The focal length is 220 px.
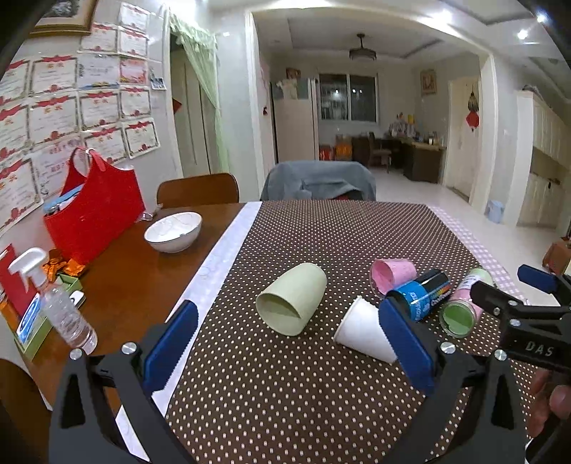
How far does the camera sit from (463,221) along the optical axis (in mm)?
2038

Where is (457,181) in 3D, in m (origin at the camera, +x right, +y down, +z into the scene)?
(3.087, -1.042, 3.002)

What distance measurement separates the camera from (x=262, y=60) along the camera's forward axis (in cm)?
234.3

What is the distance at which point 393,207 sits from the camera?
67.1 cm

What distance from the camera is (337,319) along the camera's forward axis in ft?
1.049

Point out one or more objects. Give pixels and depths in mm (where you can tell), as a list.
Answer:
- grey-draped chair (318, 180): 941 mm
- red bag (93, 211)
- spray bottle (57, 307)
- white bowl (173, 231): 568 mm

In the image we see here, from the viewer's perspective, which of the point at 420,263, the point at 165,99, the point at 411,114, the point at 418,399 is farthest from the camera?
the point at 411,114

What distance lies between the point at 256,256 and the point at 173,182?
0.721 m

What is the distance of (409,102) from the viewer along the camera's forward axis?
3689mm

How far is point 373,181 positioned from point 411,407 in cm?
90.6

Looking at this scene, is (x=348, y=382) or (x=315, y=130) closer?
(x=348, y=382)

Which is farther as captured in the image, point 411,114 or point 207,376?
point 411,114

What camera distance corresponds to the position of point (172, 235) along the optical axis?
0.560 m

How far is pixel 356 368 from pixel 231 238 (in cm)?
43.3

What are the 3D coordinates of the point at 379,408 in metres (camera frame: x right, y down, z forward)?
(0.110, 0.201, 0.186)

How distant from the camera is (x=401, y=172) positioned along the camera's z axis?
3820 millimetres

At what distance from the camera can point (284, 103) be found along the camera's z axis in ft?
10.465

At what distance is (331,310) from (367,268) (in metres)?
0.134
